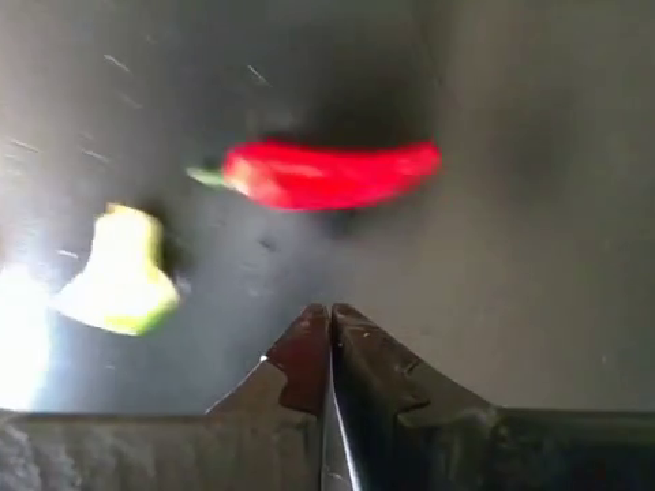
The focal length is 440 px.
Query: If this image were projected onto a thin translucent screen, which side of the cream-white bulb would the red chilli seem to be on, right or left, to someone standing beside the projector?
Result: Right.
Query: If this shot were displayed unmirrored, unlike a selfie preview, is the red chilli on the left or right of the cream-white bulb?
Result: Right.
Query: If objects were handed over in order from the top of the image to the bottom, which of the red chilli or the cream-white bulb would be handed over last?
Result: The cream-white bulb.
